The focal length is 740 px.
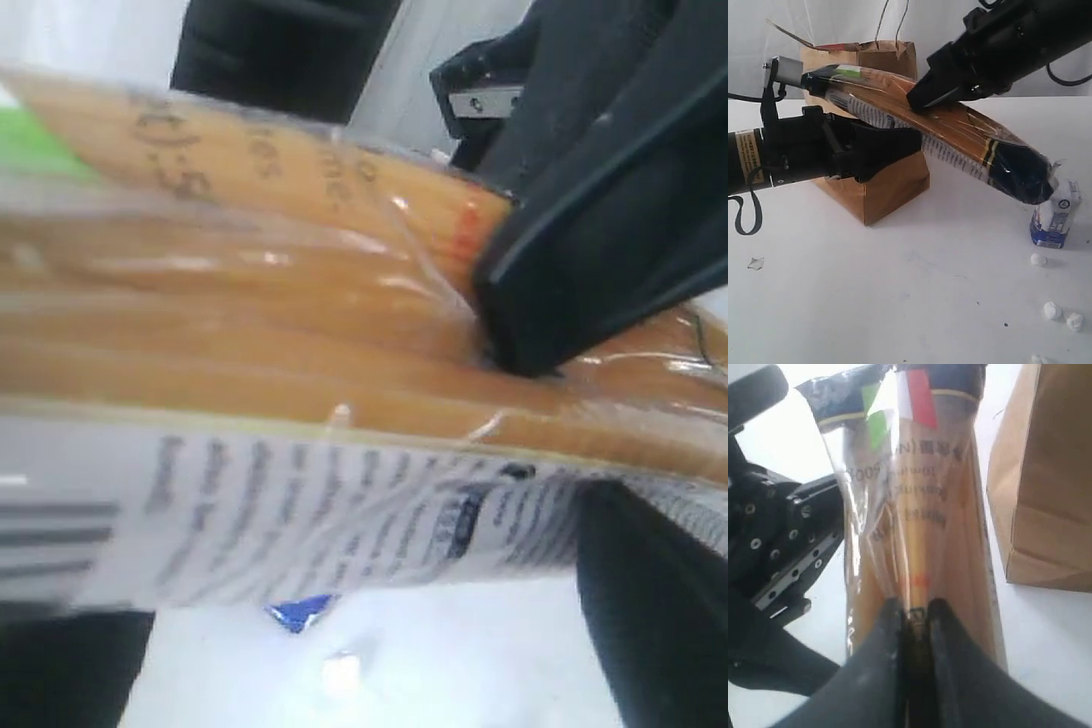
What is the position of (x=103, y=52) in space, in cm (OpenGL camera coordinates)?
(-26.5, 31.8, -75.2)

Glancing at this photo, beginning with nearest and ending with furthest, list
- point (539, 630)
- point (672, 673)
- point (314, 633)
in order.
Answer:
point (672, 673) < point (314, 633) < point (539, 630)

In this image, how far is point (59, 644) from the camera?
0.09 m

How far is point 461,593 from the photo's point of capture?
1.566ft

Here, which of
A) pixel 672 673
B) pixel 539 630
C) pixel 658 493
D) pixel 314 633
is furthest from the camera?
pixel 539 630

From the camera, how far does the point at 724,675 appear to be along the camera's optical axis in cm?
7.8

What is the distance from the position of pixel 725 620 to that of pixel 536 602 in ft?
1.47

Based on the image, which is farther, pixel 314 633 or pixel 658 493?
pixel 314 633

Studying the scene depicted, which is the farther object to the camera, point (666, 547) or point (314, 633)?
point (314, 633)

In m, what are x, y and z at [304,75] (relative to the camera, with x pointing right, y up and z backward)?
(-0.167, 0.806, -2.054)

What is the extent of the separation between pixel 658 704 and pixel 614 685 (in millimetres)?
15

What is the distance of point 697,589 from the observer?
0.278ft

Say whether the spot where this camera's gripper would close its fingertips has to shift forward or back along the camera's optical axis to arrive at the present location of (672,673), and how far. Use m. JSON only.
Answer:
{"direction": "back", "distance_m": 0.031}

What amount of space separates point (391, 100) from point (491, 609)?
2124mm

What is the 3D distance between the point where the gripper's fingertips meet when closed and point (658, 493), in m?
0.05

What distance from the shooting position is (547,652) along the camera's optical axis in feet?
1.52

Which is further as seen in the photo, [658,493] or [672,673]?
[658,493]

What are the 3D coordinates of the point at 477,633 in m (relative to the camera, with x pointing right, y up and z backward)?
(0.067, -0.159, -0.454)

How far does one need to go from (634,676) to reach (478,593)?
1.308ft

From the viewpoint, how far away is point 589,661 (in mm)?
473

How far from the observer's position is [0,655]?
0.07 m

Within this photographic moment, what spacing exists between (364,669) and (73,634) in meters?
0.33

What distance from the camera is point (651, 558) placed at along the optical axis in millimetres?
94

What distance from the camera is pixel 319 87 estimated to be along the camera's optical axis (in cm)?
213.0

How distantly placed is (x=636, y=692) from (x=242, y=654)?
0.30 metres

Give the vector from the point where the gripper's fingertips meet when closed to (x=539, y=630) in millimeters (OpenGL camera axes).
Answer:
(109, -140, -359)
